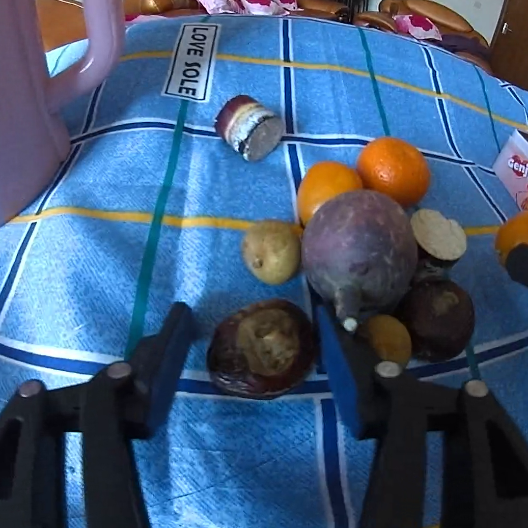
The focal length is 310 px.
### Determine the physical width of the small can at pixel (249, 128). Use cm.
4.2 cm

### depth from camera for the blue checked tablecloth at pixel (7, 290)
Use cm.
11.8 cm

### Which is farther away in this picture, the pale brown fruit at pixel (271, 250) or the split dark fruit at pixel (262, 350)?
the pale brown fruit

